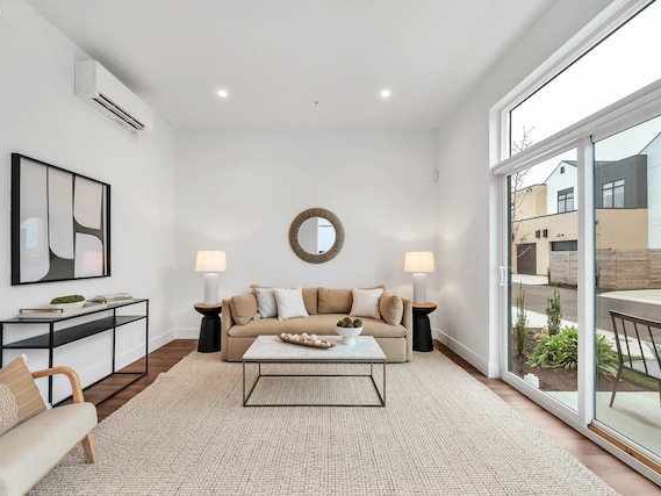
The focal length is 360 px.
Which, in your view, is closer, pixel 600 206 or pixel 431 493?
pixel 431 493

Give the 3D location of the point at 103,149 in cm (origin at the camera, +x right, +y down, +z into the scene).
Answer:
(-224, -97, 349)

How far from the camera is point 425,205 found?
528 centimetres

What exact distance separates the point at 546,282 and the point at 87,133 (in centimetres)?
420

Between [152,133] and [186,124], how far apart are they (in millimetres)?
696

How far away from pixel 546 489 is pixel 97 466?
96.8 inches

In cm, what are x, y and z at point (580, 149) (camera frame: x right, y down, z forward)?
(174, -69, 258)

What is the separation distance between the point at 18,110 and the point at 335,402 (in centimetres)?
322

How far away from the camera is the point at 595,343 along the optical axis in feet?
8.21

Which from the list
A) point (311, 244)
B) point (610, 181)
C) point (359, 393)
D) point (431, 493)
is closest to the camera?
point (431, 493)

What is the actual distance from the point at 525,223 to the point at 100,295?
13.2 ft

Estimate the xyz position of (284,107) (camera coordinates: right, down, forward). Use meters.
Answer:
(-0.57, -1.72, 4.41)

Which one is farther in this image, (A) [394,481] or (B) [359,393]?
(B) [359,393]

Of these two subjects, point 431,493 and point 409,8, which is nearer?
point 431,493

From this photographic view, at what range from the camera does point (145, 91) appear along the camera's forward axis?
393cm

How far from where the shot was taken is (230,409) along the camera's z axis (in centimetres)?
281

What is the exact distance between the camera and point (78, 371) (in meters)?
3.13

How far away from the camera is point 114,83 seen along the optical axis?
330cm

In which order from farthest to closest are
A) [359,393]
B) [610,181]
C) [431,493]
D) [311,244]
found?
1. [311,244]
2. [359,393]
3. [610,181]
4. [431,493]

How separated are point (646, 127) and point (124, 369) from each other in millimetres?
4723

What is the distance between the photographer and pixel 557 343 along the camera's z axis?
9.62 feet

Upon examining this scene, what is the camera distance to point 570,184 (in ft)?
8.89

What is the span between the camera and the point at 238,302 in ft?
13.5
